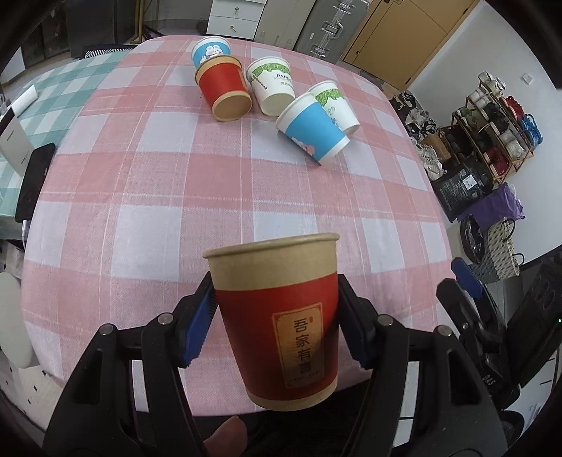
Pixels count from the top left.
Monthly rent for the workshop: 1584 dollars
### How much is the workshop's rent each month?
The workshop's rent is 1584 dollars each month.

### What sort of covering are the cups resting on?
A pink and white checked tablecloth

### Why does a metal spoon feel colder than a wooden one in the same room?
Metal conducts heat away from your hand faster than wood does.

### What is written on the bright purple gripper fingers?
The gripper fingers are black, not purple.

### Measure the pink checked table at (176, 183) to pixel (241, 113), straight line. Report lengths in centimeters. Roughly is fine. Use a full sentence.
A straight line from the pink checked table at (176, 183) to pixel (241, 113) would be 14 centimetres long.

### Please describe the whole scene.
A black gripper holds a large red and tan object above a table with a checked cloth. Several paper cups in blue, green and white, and brown lie toward the far side of the table. Shoes on a rack and some bags can be seen on the right, near a pale wall.

